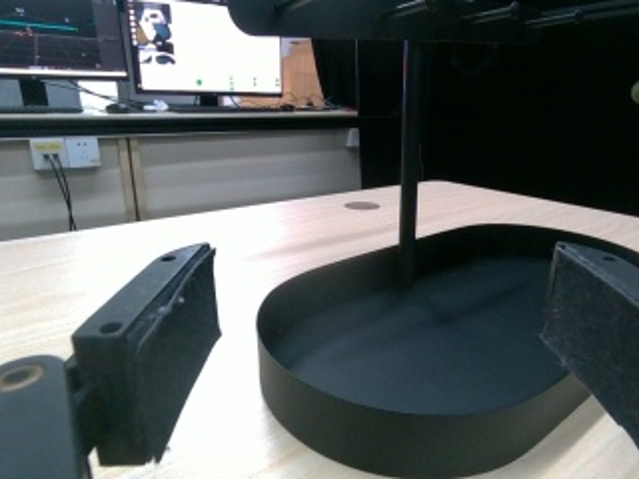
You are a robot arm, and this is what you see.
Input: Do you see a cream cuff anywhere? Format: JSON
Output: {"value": false}
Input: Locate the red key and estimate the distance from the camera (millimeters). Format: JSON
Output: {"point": null, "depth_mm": null}
